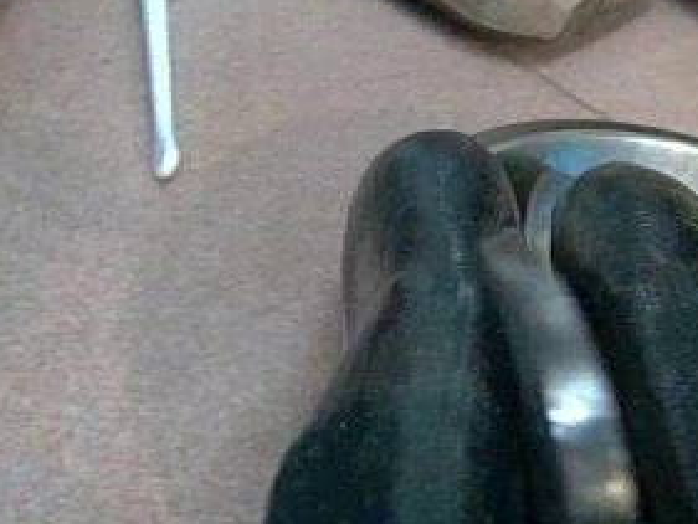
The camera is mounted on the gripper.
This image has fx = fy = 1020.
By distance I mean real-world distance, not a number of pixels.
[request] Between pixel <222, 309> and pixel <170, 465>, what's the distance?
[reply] 0.035 m
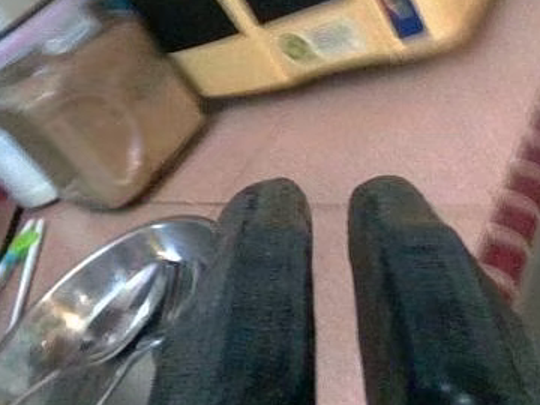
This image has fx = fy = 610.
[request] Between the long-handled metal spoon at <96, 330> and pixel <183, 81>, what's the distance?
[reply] 0.211 m
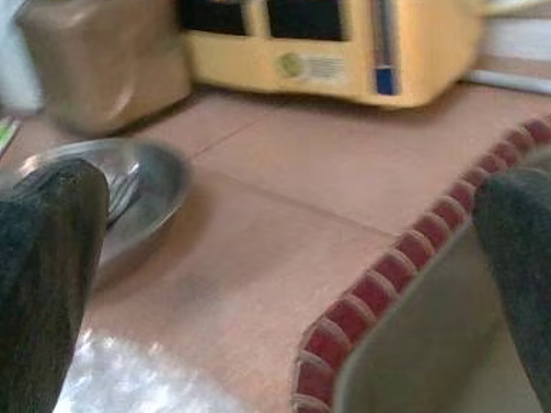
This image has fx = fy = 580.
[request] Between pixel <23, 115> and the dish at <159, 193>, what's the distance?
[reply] 0.287 m
